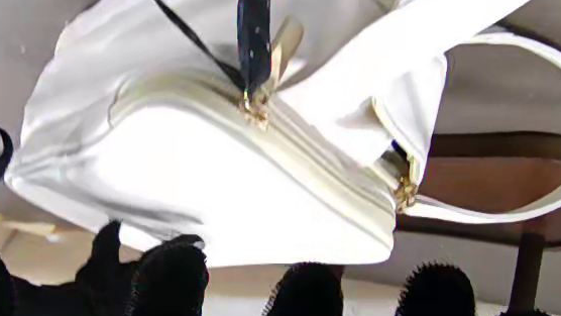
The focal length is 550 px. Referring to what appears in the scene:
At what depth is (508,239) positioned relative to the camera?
0.423 metres

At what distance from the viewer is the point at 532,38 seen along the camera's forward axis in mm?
254

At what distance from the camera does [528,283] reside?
1.219 feet

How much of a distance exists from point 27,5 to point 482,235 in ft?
1.186

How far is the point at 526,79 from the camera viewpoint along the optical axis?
0.278 m

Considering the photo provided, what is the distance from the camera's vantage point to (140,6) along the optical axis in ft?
0.851

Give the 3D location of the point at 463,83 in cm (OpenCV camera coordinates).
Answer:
(9.1, -3.6, 29.3)

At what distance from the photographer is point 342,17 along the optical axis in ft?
0.694

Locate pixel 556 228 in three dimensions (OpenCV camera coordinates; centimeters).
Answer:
(17.8, 4.7, 37.2)

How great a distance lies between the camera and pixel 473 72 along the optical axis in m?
0.285

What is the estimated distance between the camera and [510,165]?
0.324m

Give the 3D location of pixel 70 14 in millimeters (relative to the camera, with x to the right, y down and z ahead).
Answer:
(-131, -88, 343)

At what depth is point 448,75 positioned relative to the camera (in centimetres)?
29.2
